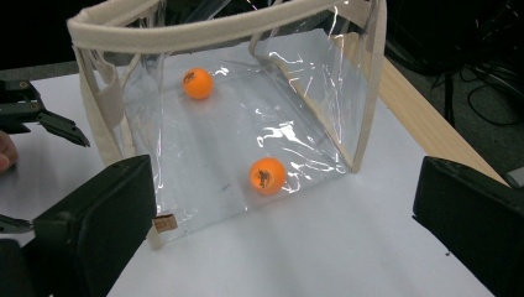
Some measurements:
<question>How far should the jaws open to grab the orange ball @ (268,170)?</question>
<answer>4 cm.</answer>
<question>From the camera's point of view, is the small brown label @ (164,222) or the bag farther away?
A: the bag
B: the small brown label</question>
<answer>A: the bag</answer>
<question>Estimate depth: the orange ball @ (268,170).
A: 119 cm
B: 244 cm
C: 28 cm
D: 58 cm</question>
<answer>C: 28 cm</answer>
